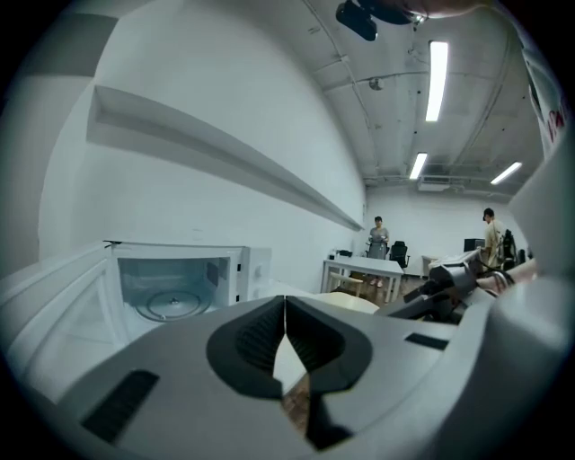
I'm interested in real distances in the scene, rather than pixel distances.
1. distance from the spot at pixel x=368, y=222 to the spot at pixel x=350, y=285?
2.30 metres
2. Tell me how far into the scene the spot at pixel x=301, y=232 sits, measured from the camera.
1.29 metres
3. Point to a microwave, then give the depth in metres. If something is missing from the image, reply missing.
x=175, y=287, 0.43 metres
